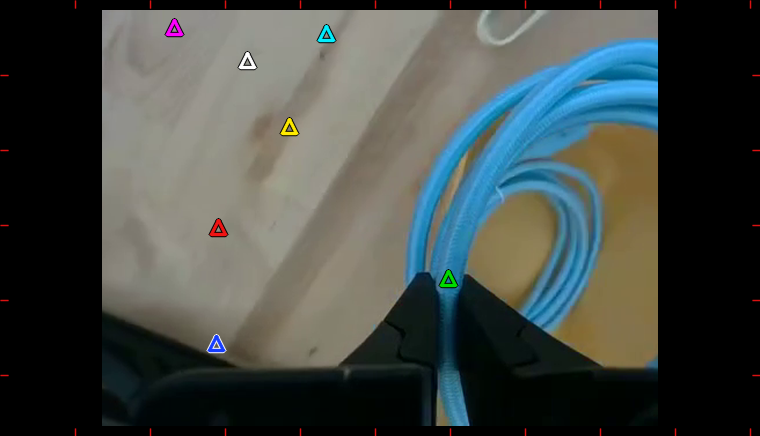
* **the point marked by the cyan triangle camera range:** 8.9 in
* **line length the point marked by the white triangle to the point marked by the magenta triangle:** 1.6 in
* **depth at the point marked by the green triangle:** 3.7 in
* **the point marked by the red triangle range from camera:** 9.9 in
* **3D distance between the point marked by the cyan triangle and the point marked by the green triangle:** 7.5 in
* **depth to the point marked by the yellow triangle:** 9.4 in
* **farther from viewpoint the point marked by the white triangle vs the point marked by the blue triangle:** The point marked by the blue triangle
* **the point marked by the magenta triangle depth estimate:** 8.7 in
